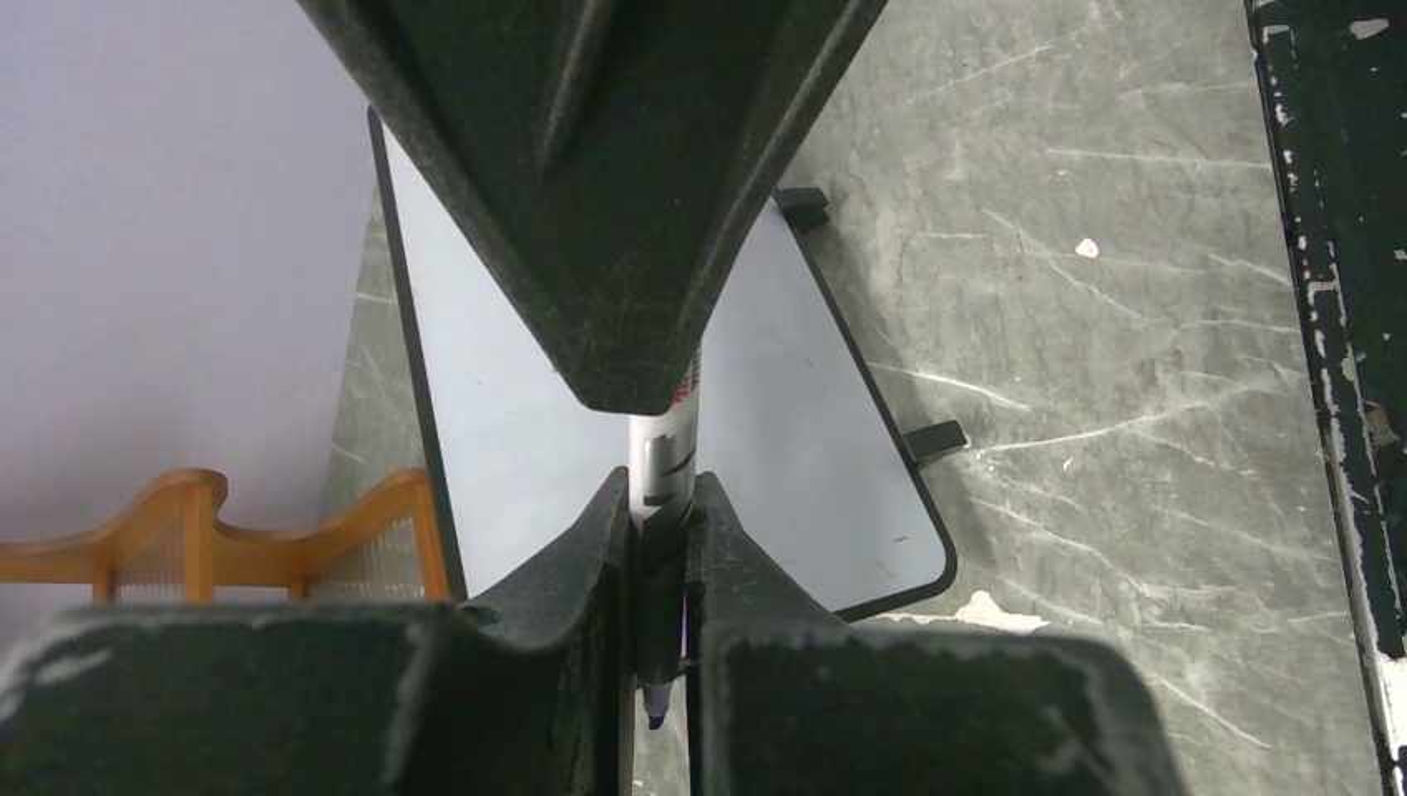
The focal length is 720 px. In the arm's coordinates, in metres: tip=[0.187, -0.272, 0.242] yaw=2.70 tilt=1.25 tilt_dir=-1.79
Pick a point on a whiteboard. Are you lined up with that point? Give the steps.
Whiteboard: at (798, 443)
Where the gripper would land if it went straight down: (949, 557)
Error right in the image ≈ -0.051 m
Error up in the image ≈ 0.049 m
Image right, in the arm's axes = (cos(yaw), sin(yaw)) = (cos(2.70), sin(2.70)) = (-0.904, 0.427)
Image up, in the arm's axes = (-sin(yaw), cos(yaw)) = (-0.427, -0.904)
Move = error right · image right + error up · image up = -0.051 · (-0.904, 0.427) + 0.049 · (-0.427, -0.904) = (0.025, -0.066) m
Goal = tip + move = (0.187, -0.272) + (0.025, -0.066) = (0.212, -0.338) m
Distance to move = √(0.025² + (-0.066)²) = 0.071 m
Lined up (within 0.02 m)? 0.071 ≥ 0.02, so no
